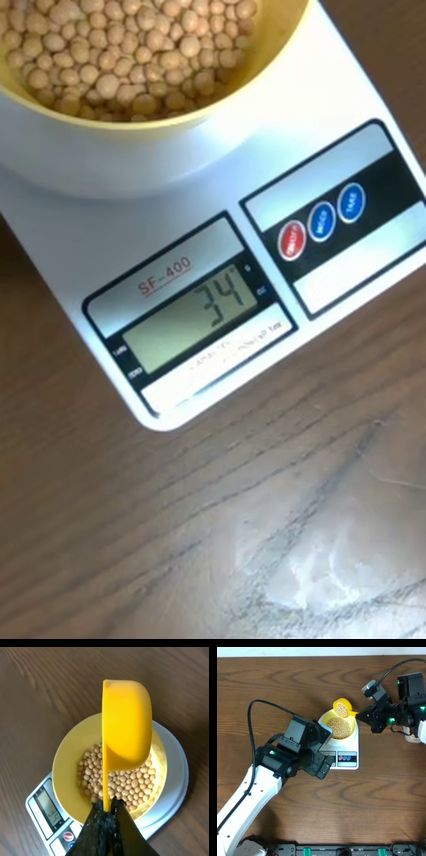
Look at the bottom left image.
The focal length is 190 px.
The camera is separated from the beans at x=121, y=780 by 21 cm.
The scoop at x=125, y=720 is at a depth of 10 cm.
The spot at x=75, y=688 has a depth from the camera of 35 cm.
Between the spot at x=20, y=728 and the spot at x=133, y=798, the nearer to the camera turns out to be the spot at x=133, y=798.
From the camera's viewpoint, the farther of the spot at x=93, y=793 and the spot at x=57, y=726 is the spot at x=57, y=726.
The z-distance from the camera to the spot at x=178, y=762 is 21 cm.
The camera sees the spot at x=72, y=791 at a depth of 21 cm.
